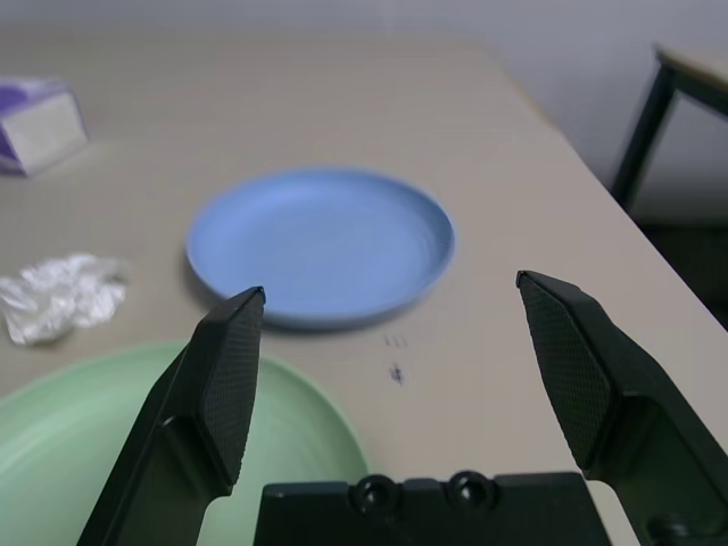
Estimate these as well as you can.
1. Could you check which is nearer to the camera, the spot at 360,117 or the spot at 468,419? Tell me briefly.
The spot at 468,419 is closer.
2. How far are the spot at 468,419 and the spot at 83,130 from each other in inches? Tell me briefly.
That's roughly 20.0 inches.
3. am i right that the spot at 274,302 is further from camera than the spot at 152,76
No
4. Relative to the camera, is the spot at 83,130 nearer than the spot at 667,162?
Yes
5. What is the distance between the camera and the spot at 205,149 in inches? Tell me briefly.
19.1 inches or so.
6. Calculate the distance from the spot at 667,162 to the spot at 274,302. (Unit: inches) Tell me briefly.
Close to 51.3 inches.
